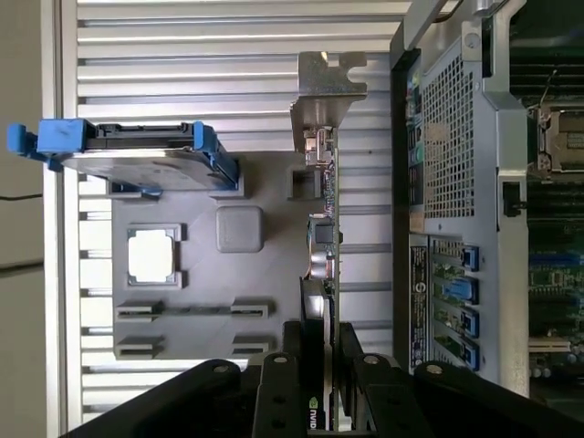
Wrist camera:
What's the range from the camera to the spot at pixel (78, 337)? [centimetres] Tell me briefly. About 36.6 centimetres from the camera.
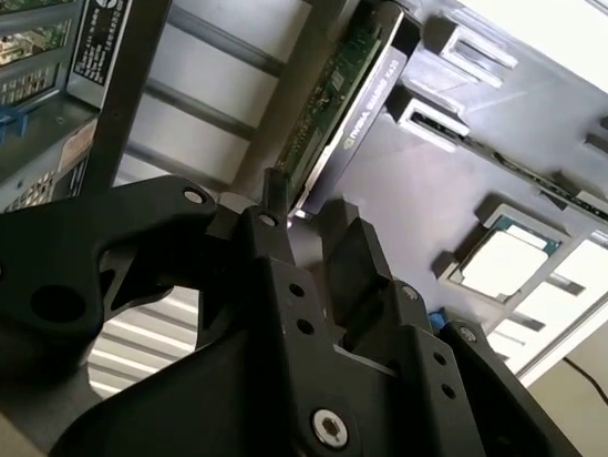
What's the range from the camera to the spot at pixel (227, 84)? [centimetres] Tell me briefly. About 23.5 centimetres from the camera.
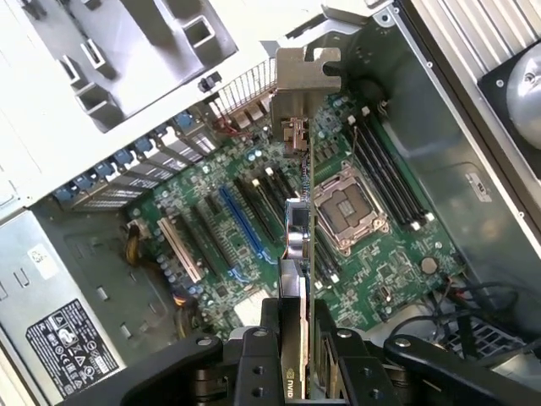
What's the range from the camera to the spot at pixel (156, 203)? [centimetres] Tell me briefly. About 40.5 centimetres from the camera.
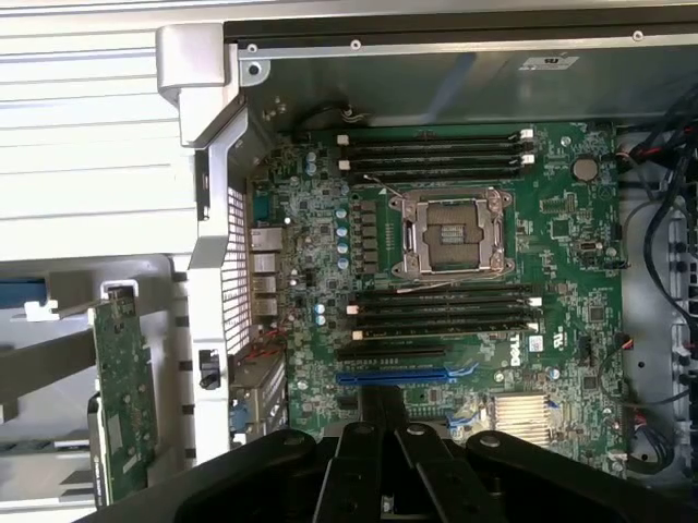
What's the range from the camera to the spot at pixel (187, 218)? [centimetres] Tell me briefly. About 37.6 centimetres from the camera.
